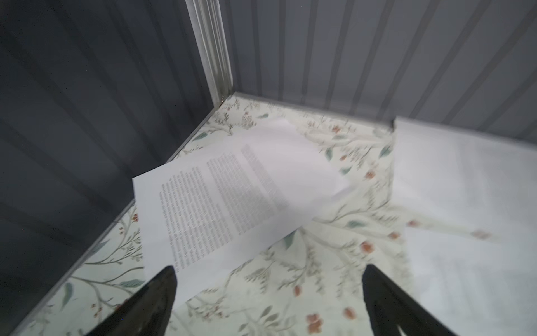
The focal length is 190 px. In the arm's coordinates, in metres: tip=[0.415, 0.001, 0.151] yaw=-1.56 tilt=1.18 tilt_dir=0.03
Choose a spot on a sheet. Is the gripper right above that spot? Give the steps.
Sheet: pixel (230, 197)
Spot straight below the gripper: (273, 312)
Gap right in the image ≈ -0.060 m
Gap up in the image ≈ 0.131 m
Image right, in the arm's axes = (cos(yaw), sin(yaw)) = (cos(-1.56), sin(-1.56)) = (0.011, -1.000)
Image up, in the arm's axes = (-sin(yaw), cos(yaw)) = (1.000, 0.011)
Move = gap right * image right + gap up * image up = -0.060 * (0.011, -1.000) + 0.131 * (1.000, 0.011) = (0.130, 0.061) m
New position = tip + move = (0.415, 0.001) + (0.130, 0.061) = (0.545, 0.062) m
Distance to move = sqrt(0.130^2 + 0.061^2) = 0.144 m
Lined up (within 0.02 m)? 0.144 >= 0.02, so no
